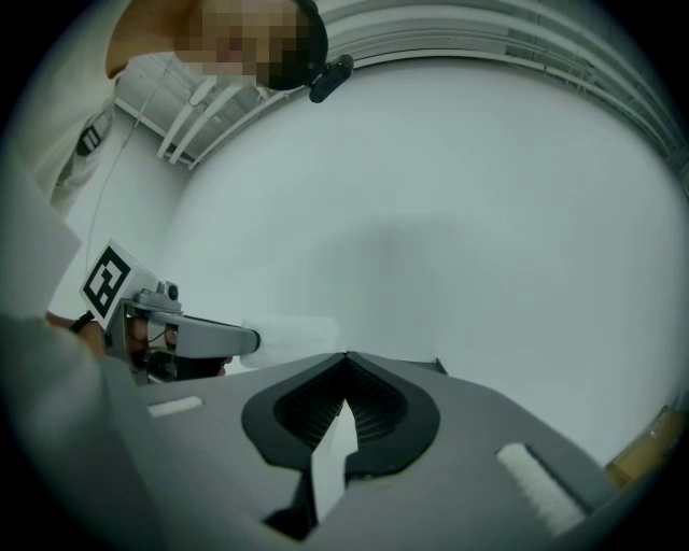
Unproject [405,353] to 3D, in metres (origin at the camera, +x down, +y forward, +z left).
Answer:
(0.142, 0.259, -0.105)

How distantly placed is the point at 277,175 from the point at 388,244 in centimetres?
48.6

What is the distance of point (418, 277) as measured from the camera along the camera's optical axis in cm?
28.1

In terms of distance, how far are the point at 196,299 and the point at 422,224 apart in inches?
33.75

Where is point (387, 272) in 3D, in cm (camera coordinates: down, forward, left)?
(0.0, 30.3, -7.9)

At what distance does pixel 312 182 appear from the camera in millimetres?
432

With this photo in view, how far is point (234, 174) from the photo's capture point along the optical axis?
27.14 inches

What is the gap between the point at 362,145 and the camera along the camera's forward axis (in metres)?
0.403

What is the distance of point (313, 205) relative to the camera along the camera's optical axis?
1.337ft

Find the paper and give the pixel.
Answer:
[297, 331]

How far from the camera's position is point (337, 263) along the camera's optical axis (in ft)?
1.127

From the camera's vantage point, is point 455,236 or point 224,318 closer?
point 455,236

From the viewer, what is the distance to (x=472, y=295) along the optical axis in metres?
0.240

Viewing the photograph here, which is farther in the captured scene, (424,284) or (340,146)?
(340,146)

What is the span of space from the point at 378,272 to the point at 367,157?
1.055 feet

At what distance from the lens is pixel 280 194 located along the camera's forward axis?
473 mm

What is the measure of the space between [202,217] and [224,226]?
13.66 inches

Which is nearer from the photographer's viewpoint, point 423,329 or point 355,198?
point 423,329
